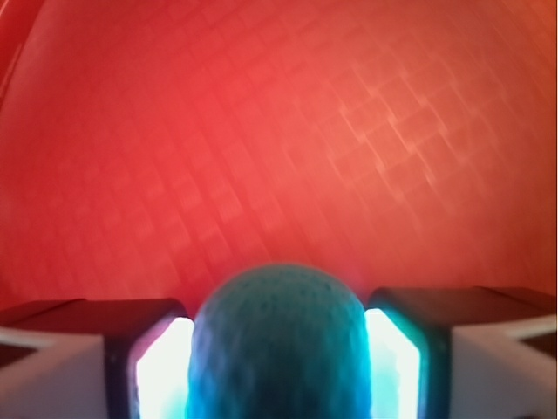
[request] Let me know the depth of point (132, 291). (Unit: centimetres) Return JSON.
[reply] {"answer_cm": 9.8}
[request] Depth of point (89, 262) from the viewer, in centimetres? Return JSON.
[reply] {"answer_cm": 10.3}
